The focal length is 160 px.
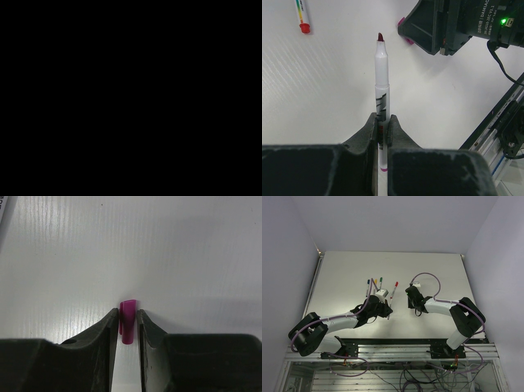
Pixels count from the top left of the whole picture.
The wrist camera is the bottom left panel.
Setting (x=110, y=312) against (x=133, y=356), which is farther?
(x=133, y=356)

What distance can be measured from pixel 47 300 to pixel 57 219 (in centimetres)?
7.4

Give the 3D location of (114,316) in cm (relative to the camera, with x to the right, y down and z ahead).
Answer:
(-1.5, 1.9, 12.9)

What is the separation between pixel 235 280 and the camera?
0.14 metres

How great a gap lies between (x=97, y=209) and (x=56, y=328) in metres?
0.12

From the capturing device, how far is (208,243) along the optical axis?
5.49 inches

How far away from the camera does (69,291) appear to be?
0.15 metres

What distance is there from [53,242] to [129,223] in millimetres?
69

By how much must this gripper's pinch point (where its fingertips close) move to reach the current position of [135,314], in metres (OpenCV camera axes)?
(0.005, 0.004, 0.001)

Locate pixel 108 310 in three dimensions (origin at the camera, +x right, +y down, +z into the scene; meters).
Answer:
(-0.024, 0.017, 0.152)

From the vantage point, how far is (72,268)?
0.479ft

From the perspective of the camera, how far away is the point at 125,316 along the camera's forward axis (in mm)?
146

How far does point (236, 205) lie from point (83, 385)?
16.9 centimetres

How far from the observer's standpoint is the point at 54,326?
15.6 cm

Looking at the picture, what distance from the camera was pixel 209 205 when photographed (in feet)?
0.44

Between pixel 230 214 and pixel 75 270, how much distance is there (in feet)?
0.47

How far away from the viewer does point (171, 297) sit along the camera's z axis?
5.83 inches

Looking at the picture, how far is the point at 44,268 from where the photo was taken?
147 mm

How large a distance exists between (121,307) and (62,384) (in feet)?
0.34

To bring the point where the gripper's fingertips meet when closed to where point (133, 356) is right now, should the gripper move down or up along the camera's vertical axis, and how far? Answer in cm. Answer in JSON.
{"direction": "down", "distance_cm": 4.7}

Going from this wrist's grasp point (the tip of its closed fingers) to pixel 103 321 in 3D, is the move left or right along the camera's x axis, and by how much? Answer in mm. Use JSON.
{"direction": "left", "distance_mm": 17}

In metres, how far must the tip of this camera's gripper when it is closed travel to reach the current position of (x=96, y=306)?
0.03

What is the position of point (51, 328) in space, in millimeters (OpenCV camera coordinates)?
(-81, 35, 156)
